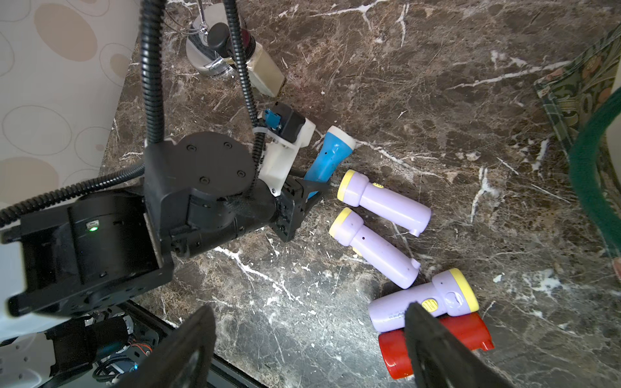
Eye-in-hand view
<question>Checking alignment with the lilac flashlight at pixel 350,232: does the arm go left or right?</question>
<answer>Right.</answer>
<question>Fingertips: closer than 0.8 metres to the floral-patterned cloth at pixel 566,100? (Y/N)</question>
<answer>Y.</answer>
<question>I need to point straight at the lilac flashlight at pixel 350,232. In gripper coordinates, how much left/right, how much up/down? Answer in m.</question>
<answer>0.053 metres right, 0.086 metres down.</answer>
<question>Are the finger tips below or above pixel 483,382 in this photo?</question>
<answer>Above.</answer>
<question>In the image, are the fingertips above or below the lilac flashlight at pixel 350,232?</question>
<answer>Below.</answer>
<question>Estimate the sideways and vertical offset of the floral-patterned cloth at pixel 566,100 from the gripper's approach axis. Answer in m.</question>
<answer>0.308 metres right, 0.064 metres up.</answer>
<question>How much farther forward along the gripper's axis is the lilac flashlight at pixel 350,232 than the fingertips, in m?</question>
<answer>~0.177 metres.</answer>
